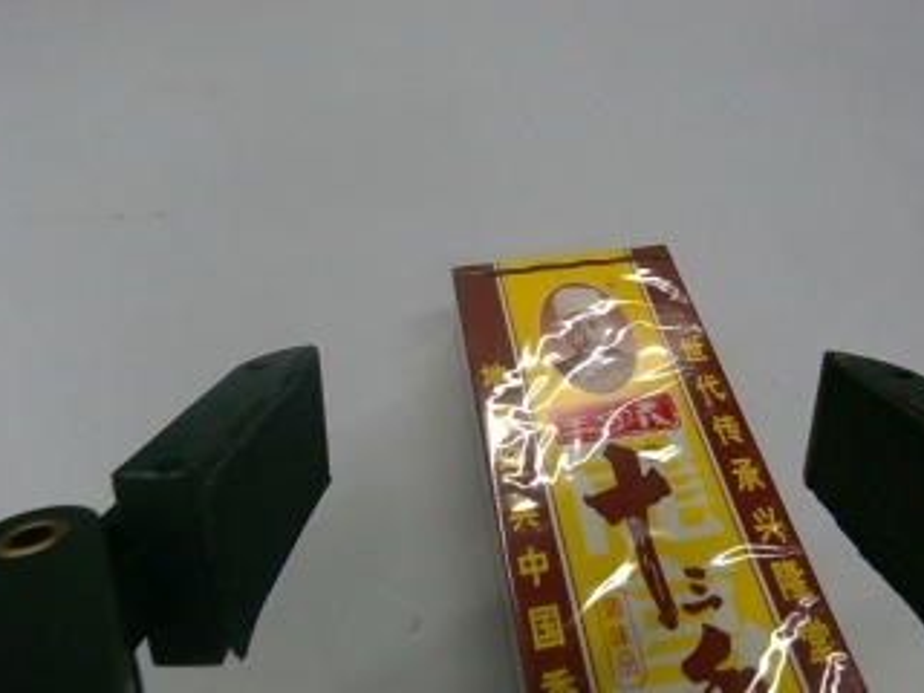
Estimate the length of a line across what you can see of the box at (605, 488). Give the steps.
Physical size ≈ 5.7 cm
Opposite edges: (495, 508), (759, 461)
Apparent size = √((759 - 495)² + (508 - 461)²) = 268 px
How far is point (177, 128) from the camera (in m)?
0.231
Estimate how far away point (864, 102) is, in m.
0.255
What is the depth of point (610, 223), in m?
0.209
